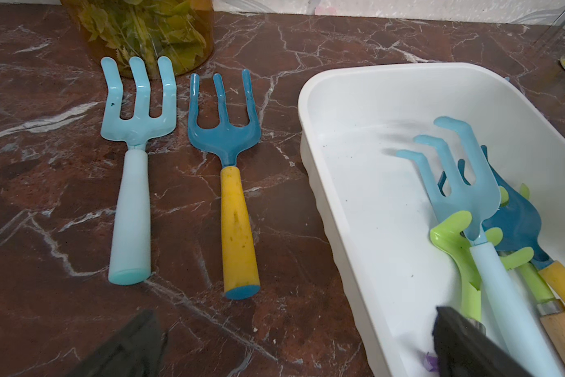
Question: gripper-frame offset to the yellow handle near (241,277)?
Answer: Left: 0.038 m / down: 0.064 m / forward: 0.076 m.

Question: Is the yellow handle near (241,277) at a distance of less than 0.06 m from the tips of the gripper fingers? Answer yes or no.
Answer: No.

